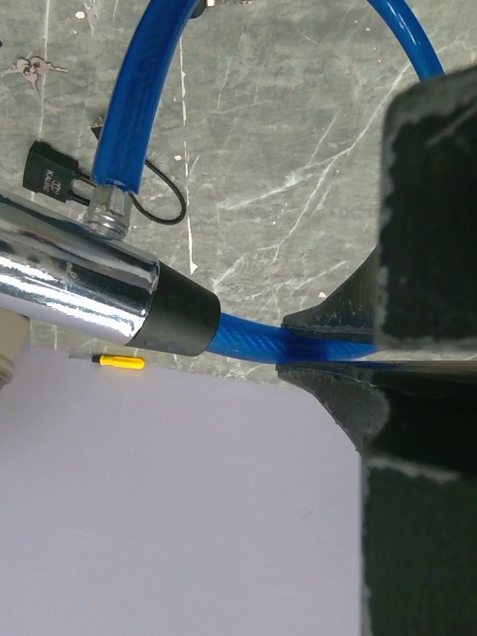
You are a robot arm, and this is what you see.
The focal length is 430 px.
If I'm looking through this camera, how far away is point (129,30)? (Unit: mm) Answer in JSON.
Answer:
{"estimate_mm": 359}
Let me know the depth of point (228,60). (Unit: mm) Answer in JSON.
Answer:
{"estimate_mm": 366}
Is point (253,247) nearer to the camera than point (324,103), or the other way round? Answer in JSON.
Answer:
{"estimate": "point (324,103)"}
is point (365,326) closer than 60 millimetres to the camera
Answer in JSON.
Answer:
{"estimate": false}
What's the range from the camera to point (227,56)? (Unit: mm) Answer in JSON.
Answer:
{"estimate_mm": 364}
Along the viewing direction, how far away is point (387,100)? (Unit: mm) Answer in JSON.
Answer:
{"estimate_mm": 371}
